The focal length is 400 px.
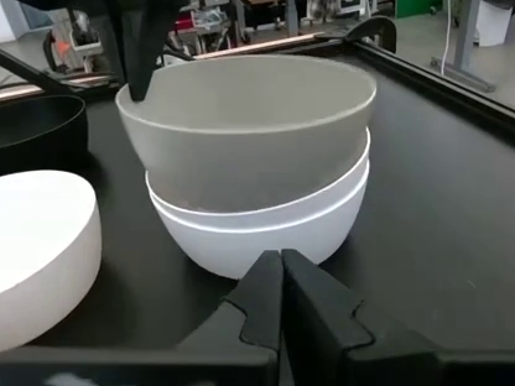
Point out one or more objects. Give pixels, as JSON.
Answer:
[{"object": "white bowl", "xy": [250, 128]}]

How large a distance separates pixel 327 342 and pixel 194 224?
185 mm

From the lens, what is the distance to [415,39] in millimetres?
3416

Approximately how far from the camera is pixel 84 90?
2.160 feet

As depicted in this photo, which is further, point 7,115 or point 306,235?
point 7,115

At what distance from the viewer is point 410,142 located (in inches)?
16.72

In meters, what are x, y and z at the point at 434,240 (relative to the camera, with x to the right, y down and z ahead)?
(0.129, 0.035, 0.299)

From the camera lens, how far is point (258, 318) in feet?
0.22

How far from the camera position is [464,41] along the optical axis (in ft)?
8.90

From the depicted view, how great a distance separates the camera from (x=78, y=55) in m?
2.17

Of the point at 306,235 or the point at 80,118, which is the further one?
the point at 80,118

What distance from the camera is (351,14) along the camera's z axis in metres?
3.37

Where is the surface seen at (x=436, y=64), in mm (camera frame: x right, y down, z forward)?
(1252, -900, 2871)

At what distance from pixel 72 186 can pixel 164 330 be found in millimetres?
143

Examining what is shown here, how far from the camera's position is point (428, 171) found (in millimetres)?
375

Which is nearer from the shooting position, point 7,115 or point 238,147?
point 238,147

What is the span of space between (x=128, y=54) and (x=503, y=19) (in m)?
3.57

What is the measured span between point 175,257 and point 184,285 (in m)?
0.03
